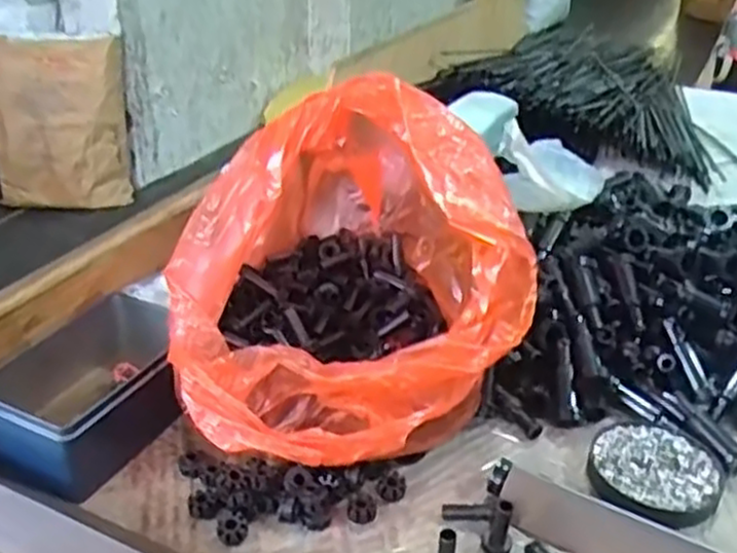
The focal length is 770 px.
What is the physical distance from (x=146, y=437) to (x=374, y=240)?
0.916 ft

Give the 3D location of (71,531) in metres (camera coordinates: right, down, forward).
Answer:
(-0.181, 0.156, 0.464)

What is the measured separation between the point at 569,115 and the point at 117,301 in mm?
667

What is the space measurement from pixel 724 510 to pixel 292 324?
1.071ft

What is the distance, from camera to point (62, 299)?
0.582m

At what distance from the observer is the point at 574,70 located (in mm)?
1187

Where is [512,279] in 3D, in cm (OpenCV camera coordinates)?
(9.7, 0.2, 52.5)

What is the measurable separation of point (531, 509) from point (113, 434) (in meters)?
0.280

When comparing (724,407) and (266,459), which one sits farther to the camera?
(724,407)

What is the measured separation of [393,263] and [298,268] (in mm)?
84

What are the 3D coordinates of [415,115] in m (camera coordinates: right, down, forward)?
(0.034, -0.116, 0.558)

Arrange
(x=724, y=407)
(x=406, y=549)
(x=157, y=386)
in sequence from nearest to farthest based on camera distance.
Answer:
(x=406, y=549) < (x=157, y=386) < (x=724, y=407)

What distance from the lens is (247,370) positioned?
492 millimetres

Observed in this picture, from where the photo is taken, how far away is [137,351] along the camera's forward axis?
2.131 ft

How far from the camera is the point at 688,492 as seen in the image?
519 mm

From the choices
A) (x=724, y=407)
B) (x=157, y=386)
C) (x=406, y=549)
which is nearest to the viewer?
(x=406, y=549)

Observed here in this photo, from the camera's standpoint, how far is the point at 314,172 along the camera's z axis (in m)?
0.661

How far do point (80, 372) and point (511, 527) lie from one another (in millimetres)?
352

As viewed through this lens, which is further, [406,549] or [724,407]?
[724,407]

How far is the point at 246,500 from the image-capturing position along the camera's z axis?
0.488 m

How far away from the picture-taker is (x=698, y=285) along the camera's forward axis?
0.645m

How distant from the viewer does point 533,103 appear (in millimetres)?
1028

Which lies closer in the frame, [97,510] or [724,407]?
[97,510]
